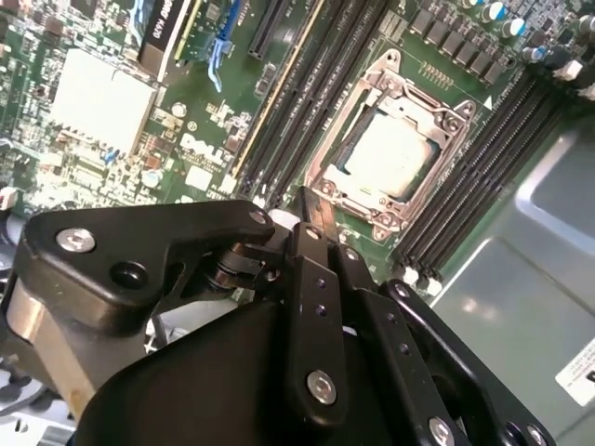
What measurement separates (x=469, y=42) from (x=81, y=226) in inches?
8.29

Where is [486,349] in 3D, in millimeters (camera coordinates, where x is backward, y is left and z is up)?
(-212, -110, -74)

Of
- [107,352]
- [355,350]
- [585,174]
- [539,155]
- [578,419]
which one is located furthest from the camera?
[539,155]

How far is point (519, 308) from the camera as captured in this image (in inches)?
8.06

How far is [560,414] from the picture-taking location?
0.534 ft

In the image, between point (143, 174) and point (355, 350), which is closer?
point (355, 350)

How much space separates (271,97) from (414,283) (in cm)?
16.4

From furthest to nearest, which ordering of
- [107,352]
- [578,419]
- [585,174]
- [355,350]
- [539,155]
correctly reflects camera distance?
1. [539,155]
2. [585,174]
3. [578,419]
4. [355,350]
5. [107,352]

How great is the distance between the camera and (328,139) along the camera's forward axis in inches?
8.61

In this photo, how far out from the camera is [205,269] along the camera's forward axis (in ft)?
0.332

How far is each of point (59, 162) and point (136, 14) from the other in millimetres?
100

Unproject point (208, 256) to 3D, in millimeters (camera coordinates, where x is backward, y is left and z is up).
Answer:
(-100, 24, -9)

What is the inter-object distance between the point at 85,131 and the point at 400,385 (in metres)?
0.210

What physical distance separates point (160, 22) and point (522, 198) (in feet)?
0.757

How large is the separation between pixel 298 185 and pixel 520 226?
14.1cm

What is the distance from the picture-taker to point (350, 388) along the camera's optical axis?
7.4 cm

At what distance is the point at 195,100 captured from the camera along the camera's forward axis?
0.208 metres

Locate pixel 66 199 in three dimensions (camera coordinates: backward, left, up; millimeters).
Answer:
(-227, 144, 14)

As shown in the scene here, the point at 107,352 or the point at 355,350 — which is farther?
the point at 355,350

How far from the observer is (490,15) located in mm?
190

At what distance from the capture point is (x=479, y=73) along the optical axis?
20.5cm

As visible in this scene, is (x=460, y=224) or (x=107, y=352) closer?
(x=107, y=352)

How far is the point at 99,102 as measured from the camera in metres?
0.198
